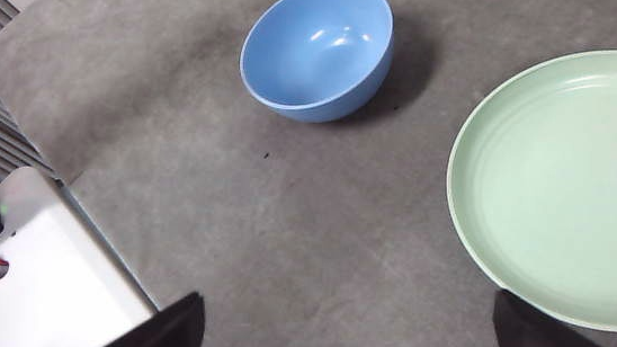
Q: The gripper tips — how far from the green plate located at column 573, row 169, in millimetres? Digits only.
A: 282
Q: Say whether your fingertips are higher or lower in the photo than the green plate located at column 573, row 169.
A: lower
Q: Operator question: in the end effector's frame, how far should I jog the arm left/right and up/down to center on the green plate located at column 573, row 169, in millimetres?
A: 156 to the right, then 46 down
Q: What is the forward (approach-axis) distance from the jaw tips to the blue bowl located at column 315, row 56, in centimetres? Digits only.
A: 38.5
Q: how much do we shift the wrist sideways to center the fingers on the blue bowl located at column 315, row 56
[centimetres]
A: 3.1 to the left
